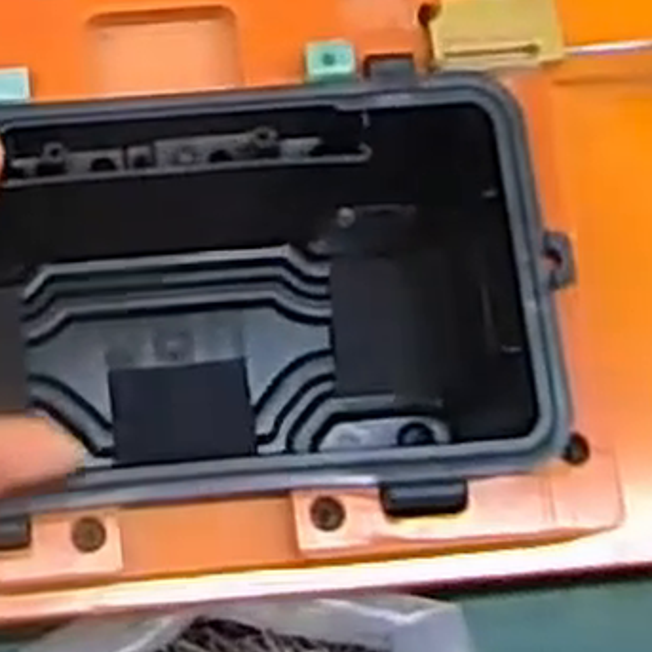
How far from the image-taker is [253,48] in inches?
14.35

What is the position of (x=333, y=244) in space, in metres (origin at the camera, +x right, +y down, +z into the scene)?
(0.002, -0.024, 0.424)

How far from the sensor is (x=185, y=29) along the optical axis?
364 mm

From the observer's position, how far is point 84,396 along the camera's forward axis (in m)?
0.41

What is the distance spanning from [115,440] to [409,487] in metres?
0.10

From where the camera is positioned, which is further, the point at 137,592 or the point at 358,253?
the point at 358,253

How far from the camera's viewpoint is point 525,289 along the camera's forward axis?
355 millimetres

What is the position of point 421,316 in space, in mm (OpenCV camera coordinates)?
(27, -3, 421)

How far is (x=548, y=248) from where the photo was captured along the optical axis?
0.36 m

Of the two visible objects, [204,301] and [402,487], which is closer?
[402,487]

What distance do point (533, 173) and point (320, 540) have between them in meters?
0.10

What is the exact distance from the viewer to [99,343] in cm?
41.4

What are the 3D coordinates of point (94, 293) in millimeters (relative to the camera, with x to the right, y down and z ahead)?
(-68, -9, 416)

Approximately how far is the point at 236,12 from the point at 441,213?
0.304 ft

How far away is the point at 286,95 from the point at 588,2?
3.74 inches

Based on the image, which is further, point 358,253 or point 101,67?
point 358,253

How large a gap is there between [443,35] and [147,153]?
0.08m

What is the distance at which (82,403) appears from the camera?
1.338ft

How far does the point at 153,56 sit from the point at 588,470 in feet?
0.48

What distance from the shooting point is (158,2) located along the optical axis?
0.36 metres

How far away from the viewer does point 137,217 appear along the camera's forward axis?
0.42 meters
